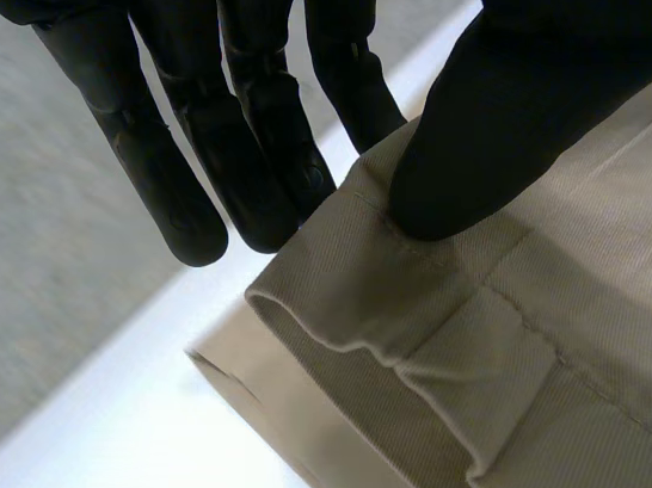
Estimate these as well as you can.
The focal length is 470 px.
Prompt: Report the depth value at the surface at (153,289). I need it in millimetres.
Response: Close to 617 millimetres.

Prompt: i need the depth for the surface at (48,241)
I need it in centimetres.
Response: It's 55.3 centimetres away.

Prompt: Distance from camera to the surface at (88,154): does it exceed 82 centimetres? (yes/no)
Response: No.

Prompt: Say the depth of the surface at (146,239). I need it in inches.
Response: About 23.9 inches from the camera.

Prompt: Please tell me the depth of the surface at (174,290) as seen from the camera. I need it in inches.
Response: Estimated at 22.8 inches.

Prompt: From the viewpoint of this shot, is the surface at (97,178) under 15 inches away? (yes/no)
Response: No.

